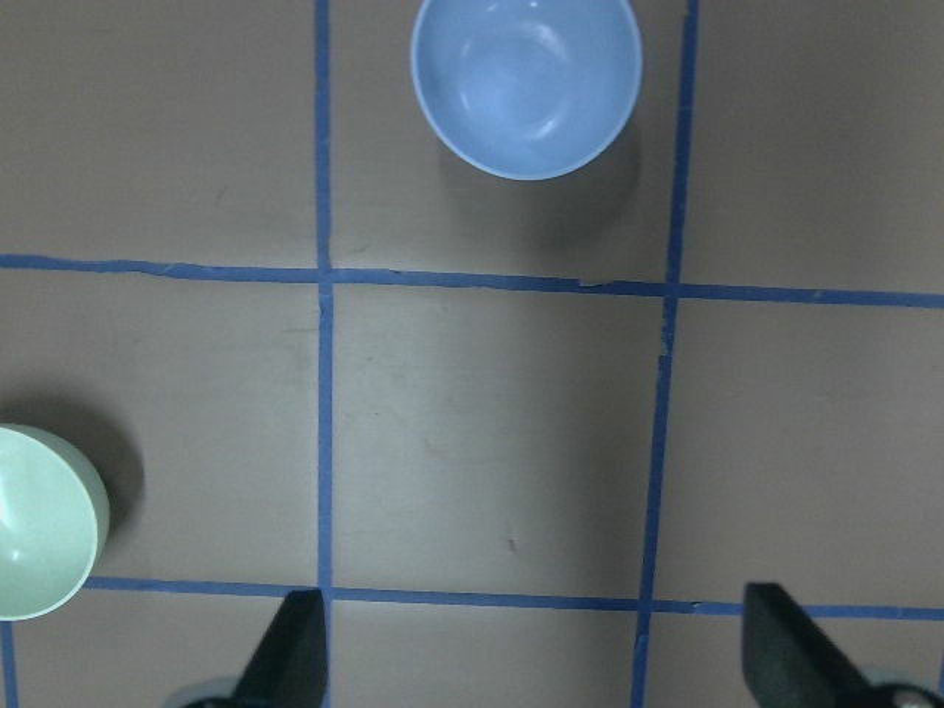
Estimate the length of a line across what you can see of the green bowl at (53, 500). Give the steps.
Actual size: about 11.5 cm
Edges: (54, 435), (54, 608)
Size in the image = 608 - 435 = 173 px
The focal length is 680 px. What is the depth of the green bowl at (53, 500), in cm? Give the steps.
Distance = focal length * actual size / size in the image = 680 * 11.5 / 173 = 45.2 cm
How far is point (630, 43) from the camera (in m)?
0.393
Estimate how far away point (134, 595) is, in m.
0.504
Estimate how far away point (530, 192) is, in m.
0.454
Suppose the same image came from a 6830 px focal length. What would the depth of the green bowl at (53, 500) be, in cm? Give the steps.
Distance = focal length * actual size / size in the image = 6830 * 11.5 / 173 = 454.0 cm
